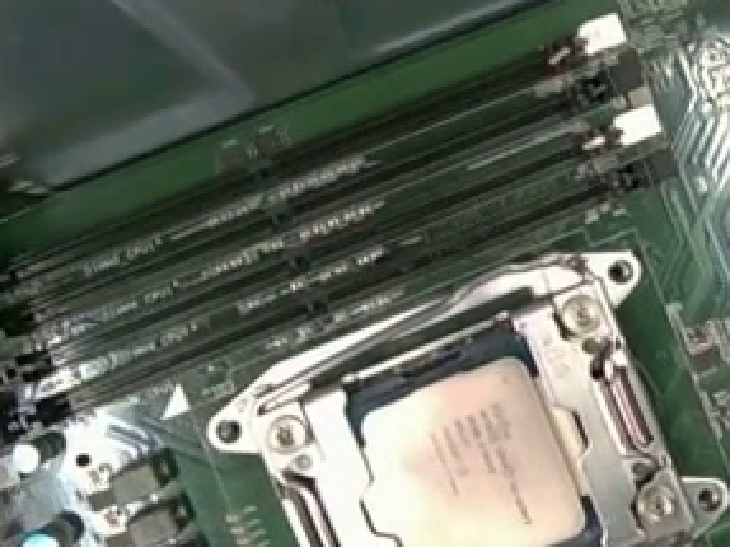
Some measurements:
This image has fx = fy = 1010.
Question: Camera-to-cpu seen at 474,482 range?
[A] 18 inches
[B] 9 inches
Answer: B

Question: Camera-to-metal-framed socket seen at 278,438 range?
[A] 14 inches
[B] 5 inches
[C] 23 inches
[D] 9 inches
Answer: D

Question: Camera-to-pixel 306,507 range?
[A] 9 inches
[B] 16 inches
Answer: A

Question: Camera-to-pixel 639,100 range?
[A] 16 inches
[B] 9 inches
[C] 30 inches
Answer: B

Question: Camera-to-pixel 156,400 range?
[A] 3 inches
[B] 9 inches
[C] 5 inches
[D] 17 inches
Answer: B

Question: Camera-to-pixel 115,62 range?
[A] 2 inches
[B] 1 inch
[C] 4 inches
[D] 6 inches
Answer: D

